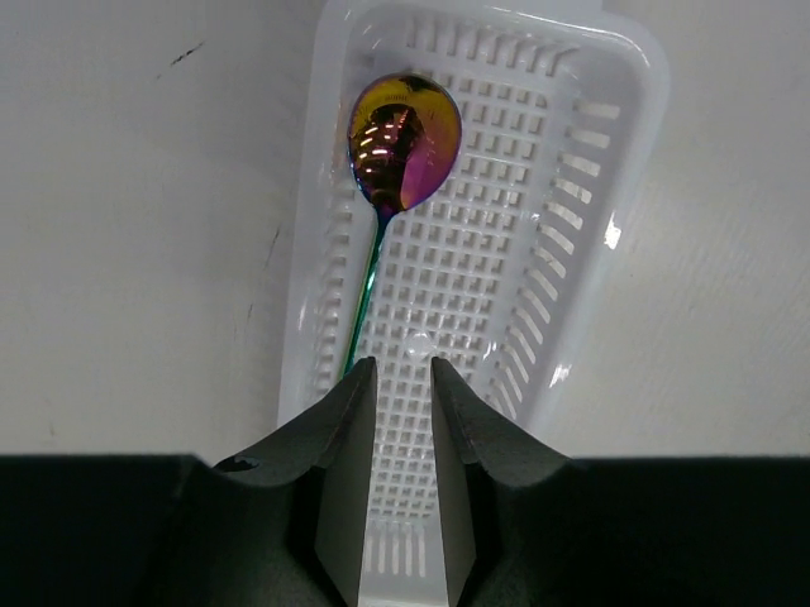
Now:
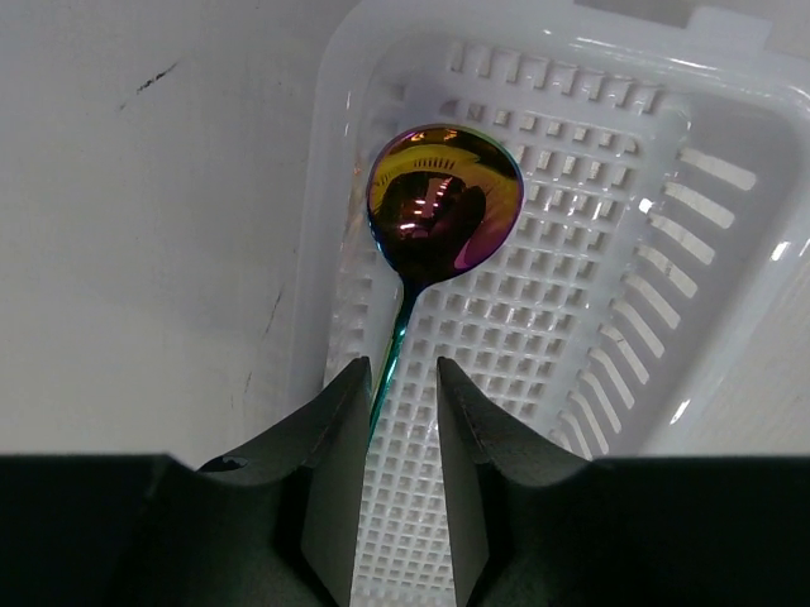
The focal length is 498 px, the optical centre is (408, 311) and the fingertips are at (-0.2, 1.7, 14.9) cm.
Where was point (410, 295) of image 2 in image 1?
[382, 223]
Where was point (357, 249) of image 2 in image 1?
[340, 187]
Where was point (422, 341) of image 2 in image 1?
[393, 264]
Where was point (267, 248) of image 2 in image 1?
[269, 191]
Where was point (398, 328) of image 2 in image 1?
[373, 254]
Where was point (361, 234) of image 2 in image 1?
[343, 173]
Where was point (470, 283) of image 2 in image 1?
[428, 214]
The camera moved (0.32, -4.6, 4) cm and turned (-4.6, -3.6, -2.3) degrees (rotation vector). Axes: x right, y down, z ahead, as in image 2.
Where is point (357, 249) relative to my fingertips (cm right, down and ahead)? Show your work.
Match in image 1: (340, 187)
Lens distortion: small
Without the rotation = (340, 187) rotated by (4.6, 3.6, 2.3) degrees = (376, 142)
Shift in y = 142 - 249 = -107 px
Pixels from centre = 142 - 311 = -169 px
Depth = (focal length × move down - pixels from centre × move ahead) / shift = (498 × (-4.6) - (-169) × 4) / (-107) = (-2290.8 - (-676)) / (-107) = -1614.8 / (-107) = 15.1 cm
Right of the camera = (x - centre x) × depth / focal length = (357 - 408) × 15.1 / 498 = -1.5 cm
Down from the camera = (y - centre y) × depth / focal length = (249 - 311) × 15.1 / 498 = -1.9 cm
Offset = (right, down, depth) - fingertips = (-1.5, -1.9, 15.1) - (-0.2, 1.7, 14.9) = (-1.3, -3.6, 0.2) cm
Between the fingers? no
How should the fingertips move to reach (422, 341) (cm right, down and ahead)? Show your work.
Match in image 1: (393, 264)
Lens distortion: small
Without the rotation = (393, 264) rotated by (4.6, 3.6, 2.3) degrees = (427, 223)
Shift in y = 223 - 341 = -118 px
Pixels from centre = 223 - 311 = -88 px
Depth = (focal length × move down - pixels from centre × move ahead) / shift = (498 × (-4.6) - (-88) × 4) / (-118) = (-2290.8 - (-352)) / (-118) = -1938.8 / (-118) = 16.4 cm
Right of the camera = (x - centre x) × depth / focal length = (422 - 408) × 16.4 / 498 = 0.5 cm
Down from the camera = (y - centre y) × depth / focal length = (341 - 311) × 16.4 / 498 = 1.0 cm
Offset = (right, down, depth) - fingertips = (0.5, 1.0, 16.4) - (-0.2, 1.7, 14.9) = (0.7, -0.7, 1.5) cm
Between the fingers? maybe
